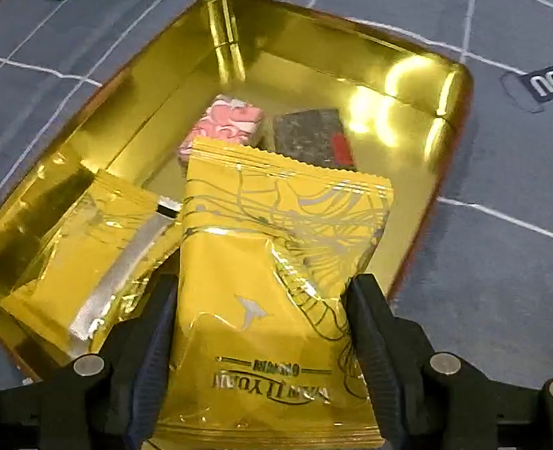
Q1. Has the yellow snack packet seen at (x=276, y=299) got more than 0.2 metres of space between it and the camera?
A1. nope

Q2. how much behind the spot at pixel (x=314, y=170) is the pink snack seen at (x=232, y=121)
A2. About 0.073 metres further away.

Q3. Using depth, how far is the yellow snack packet seen at (x=276, y=299) from the grey snack seen at (x=310, y=131)?
A3. That's roughly 0.117 metres.

Q4. Estimate how far from the lens the spot at pixel (x=2, y=58) is.
A4. Maybe 0.309 metres.

